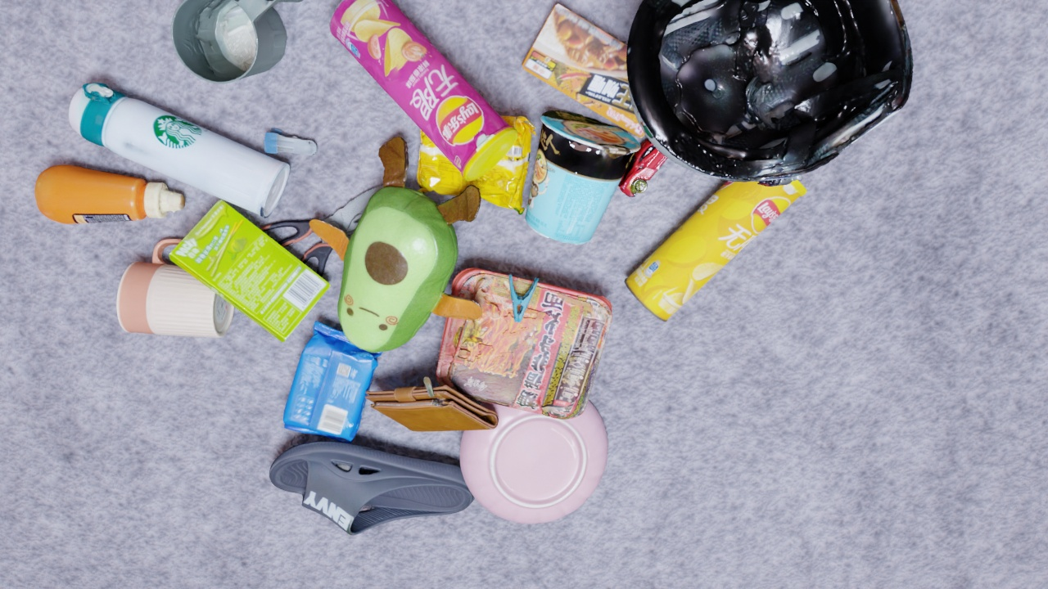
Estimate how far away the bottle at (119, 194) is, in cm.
85.1
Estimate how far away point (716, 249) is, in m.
0.81
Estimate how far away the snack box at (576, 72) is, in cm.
80.4
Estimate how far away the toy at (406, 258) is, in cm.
83.0
